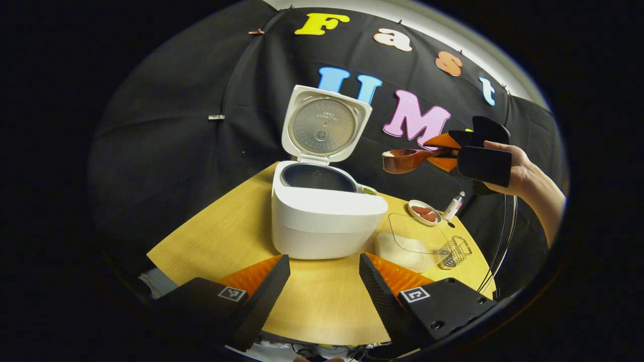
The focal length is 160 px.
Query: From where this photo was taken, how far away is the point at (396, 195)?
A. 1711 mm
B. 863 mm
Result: B. 863 mm
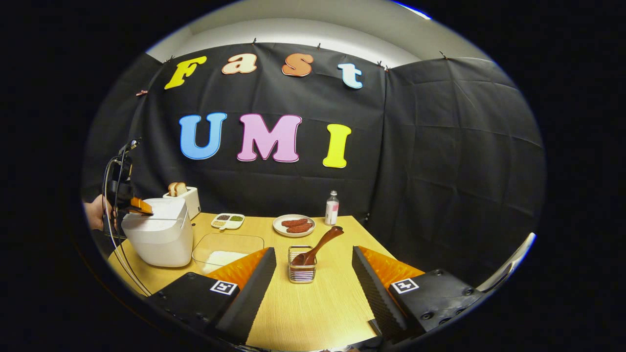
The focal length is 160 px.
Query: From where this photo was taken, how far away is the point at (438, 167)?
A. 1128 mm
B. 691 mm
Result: B. 691 mm
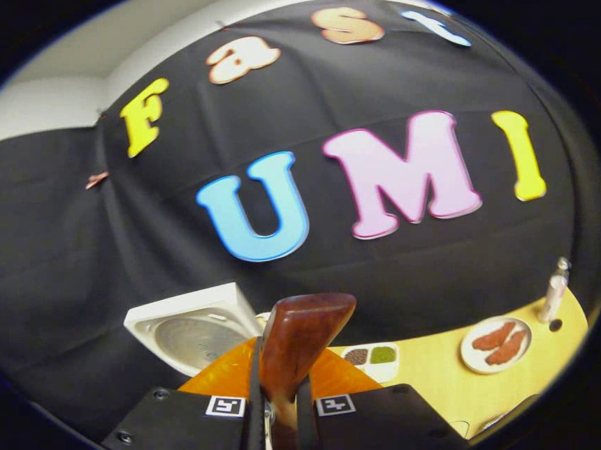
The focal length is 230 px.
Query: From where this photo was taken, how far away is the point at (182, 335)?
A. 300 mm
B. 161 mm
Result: A. 300 mm
